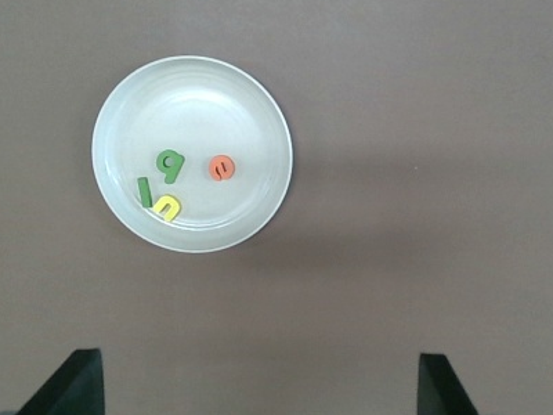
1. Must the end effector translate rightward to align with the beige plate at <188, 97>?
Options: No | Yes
No
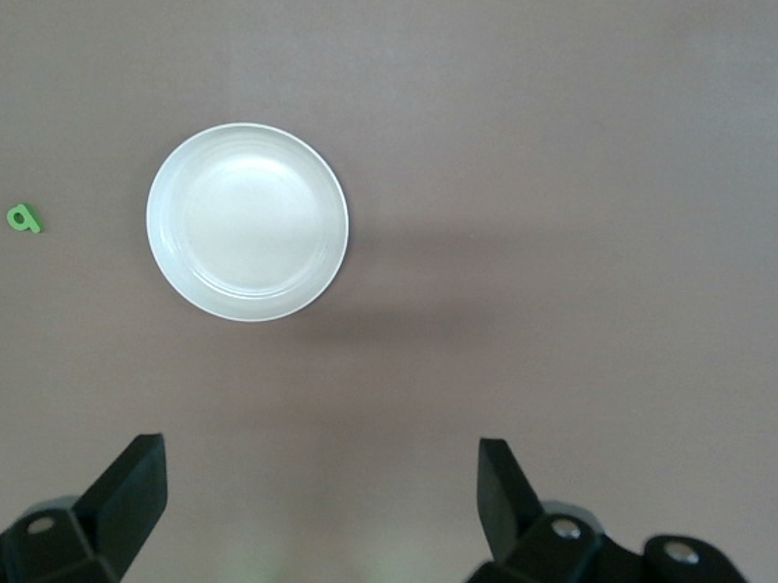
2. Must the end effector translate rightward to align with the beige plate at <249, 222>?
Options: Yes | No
No
